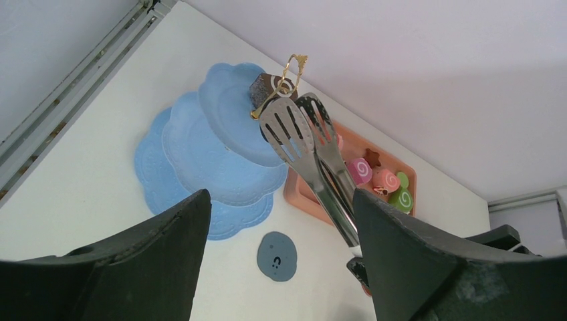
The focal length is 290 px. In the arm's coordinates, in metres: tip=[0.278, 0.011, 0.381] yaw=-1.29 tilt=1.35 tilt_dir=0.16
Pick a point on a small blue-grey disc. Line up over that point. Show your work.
Small blue-grey disc: pixel (276, 259)
Spot straight below the gripper: (170, 263)
Gap right in the image ~ 0.184 m
Gap up in the image ~ 0.017 m
Image right, in the arm's axes = (cos(yaw), sin(yaw)) = (cos(-1.29), sin(-1.29)) = (0.277, -0.961)
Image up, in the arm's axes = (-sin(yaw), cos(yaw)) = (0.961, 0.277)
Move = gap right * image right + gap up * image up = 0.184 * (0.277, -0.961) + 0.017 * (0.961, 0.277) = (0.067, -0.172) m
Target = tip + move = (0.278, 0.011) + (0.067, -0.172) = (0.345, -0.161) m
Distance to move = sqrt(0.067**2 + (-0.172)**2) = 0.185 m
Lined up already (within 0.02 m)? 0.185 >= 0.02, so no
